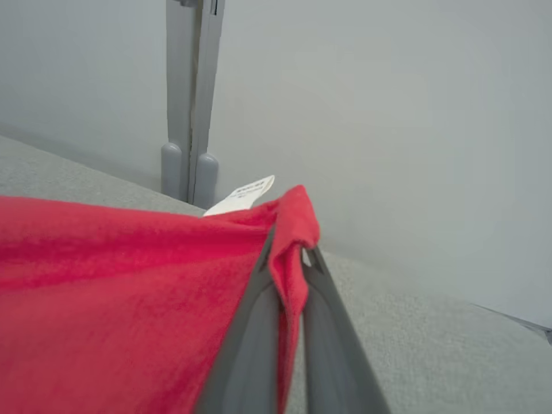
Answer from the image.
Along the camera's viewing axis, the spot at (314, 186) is 21.1 inches out.
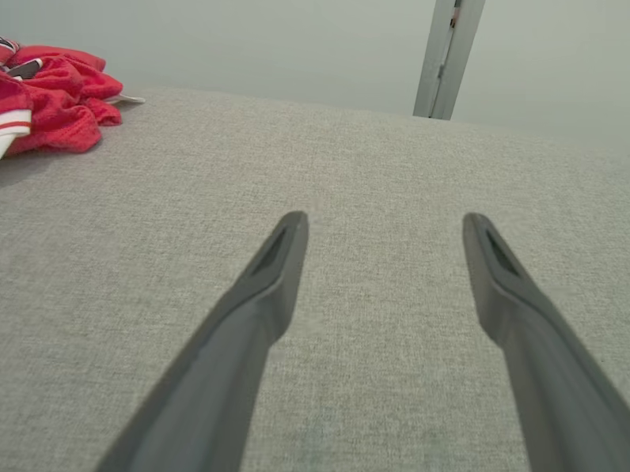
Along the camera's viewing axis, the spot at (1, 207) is 10.1 inches out.
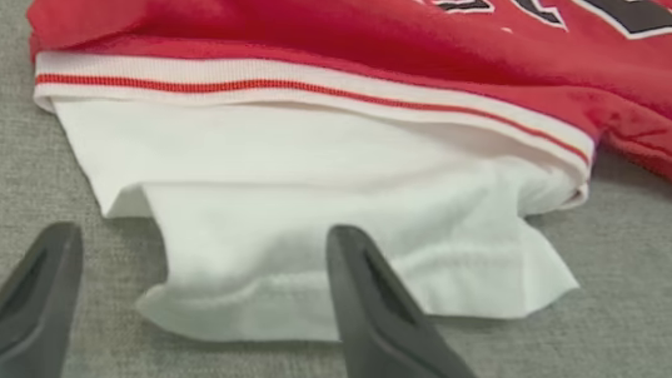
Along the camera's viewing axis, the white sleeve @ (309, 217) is 5.0 inches out.
